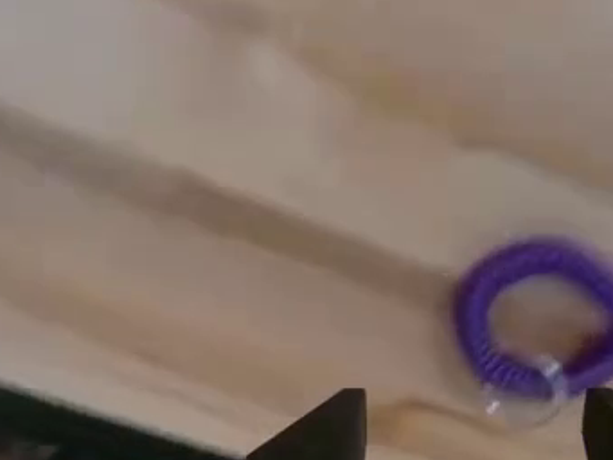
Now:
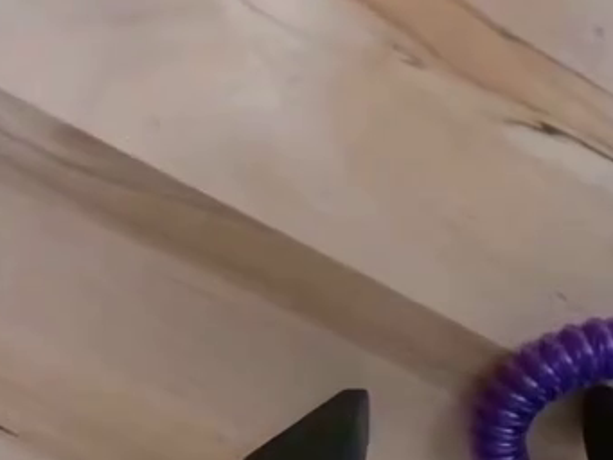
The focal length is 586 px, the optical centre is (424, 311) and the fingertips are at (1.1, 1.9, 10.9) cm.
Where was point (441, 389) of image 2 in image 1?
[425, 302]
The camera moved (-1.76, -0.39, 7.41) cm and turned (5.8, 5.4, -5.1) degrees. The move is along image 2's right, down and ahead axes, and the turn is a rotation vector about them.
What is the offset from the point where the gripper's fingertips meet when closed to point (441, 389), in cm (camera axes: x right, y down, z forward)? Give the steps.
In image 1: (425, 302)
Lens distortion: small
Without the rotation = (425, 302) rotated by (-5.8, -5.4, 5.1) degrees = (368, 359)
Disparity in x = 368 - 441 = -73 px
Pixels from centre = 368 - 424 = -56 px
Depth = (focal length · move right - pixels from centre · move ahead) / disparity = (586 · (-1.76) - (-56) · 7.41) / (-73) = (-1031.36 - (-414.96)) / (-73) = -616.4 / (-73) = 8.4 cm
Right of the camera = (x - centre x) · depth / focal length = (441 - 424) · 8.4 / 586 = 0.2 cm
Down from the camera = (y - centre y) · depth / focal length = (389 - 311) · 8.4 / 586 = 1.1 cm
Offset = (right, down, depth) - fingertips = (0.2, 1.1, 8.4) - (1.1, 1.9, 10.9) = (-0.9, -0.8, -2.5) cm
Would the fingertips close on that exact spot? maybe
